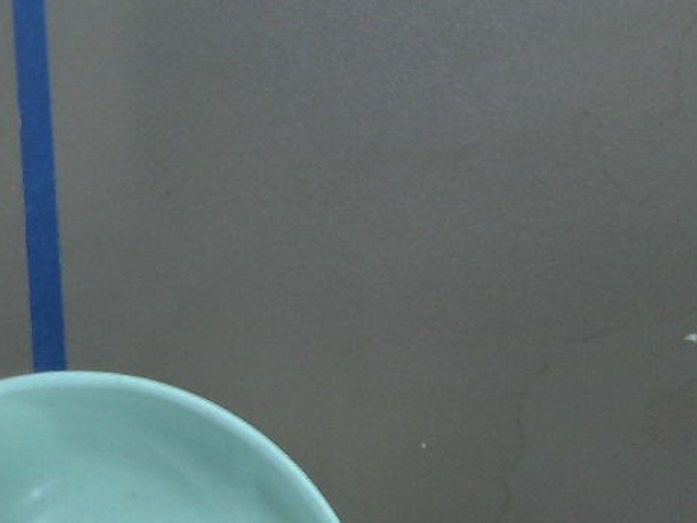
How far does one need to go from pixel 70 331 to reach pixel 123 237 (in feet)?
0.10

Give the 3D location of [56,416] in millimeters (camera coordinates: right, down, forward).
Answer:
(-71, 37, 164)

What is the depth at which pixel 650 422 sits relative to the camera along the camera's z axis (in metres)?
0.18

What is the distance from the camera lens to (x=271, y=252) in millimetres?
191

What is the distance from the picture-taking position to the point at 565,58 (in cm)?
18.8

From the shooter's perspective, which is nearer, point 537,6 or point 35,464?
point 35,464

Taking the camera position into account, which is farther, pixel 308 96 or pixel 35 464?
pixel 308 96

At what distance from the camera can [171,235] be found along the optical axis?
19.4cm

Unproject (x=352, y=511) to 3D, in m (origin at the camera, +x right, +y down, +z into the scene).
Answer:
(0.001, 0.067, 0.185)

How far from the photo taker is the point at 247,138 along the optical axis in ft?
0.64

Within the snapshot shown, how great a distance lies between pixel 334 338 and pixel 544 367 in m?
0.06

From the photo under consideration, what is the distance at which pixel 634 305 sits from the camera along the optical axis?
18.3cm

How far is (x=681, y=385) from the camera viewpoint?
0.18m

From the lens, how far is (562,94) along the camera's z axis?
0.19 metres

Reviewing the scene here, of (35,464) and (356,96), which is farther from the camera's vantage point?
(356,96)

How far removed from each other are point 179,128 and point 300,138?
0.113 ft

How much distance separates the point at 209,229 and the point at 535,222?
0.287 ft

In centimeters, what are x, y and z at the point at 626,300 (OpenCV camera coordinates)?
(7.1, 1.0, 18.3)

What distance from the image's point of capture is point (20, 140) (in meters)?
0.20

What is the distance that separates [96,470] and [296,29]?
128 millimetres
